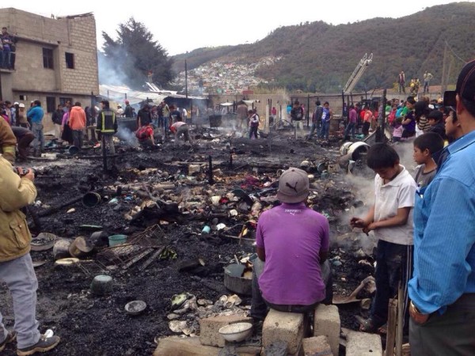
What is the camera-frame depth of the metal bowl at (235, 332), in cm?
286.9
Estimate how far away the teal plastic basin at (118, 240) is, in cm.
567.2
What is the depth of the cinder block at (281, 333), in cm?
268.2
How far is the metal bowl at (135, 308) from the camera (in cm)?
397.7
